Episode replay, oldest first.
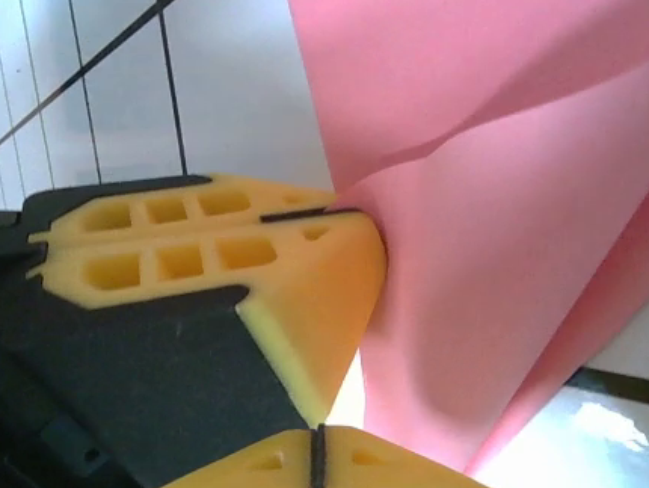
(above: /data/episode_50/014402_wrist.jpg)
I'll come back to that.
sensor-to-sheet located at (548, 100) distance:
92 millimetres.
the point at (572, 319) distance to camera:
95 millimetres.
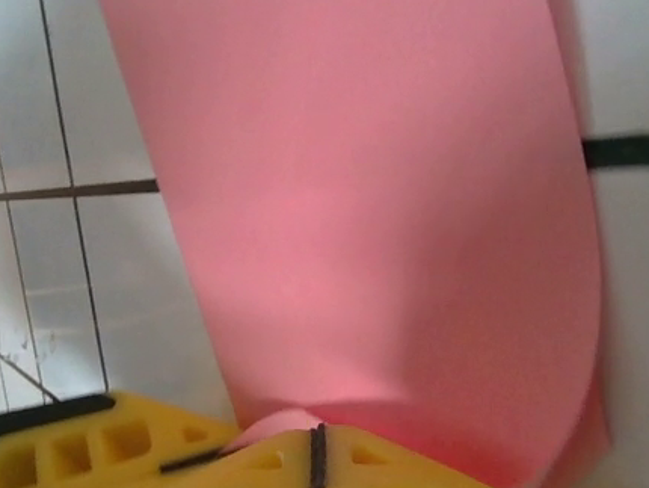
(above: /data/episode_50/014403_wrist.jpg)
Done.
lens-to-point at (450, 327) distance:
93 millimetres.
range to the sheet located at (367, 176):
99 millimetres.
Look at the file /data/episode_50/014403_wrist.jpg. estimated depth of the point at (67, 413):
137 millimetres.
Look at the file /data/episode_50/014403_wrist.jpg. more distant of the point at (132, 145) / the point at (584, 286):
The point at (132, 145).
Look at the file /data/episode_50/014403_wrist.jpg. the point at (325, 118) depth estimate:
104 millimetres.
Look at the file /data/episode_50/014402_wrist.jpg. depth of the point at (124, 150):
249 millimetres.
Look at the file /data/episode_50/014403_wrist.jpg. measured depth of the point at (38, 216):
254 millimetres.
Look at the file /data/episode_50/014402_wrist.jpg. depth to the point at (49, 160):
363 millimetres.
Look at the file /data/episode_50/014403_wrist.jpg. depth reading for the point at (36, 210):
252 millimetres.
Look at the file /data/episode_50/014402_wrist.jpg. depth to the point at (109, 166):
267 millimetres.
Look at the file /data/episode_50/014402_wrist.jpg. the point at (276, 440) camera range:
84 millimetres.
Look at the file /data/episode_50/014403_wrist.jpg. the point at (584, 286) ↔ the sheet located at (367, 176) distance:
38 millimetres.
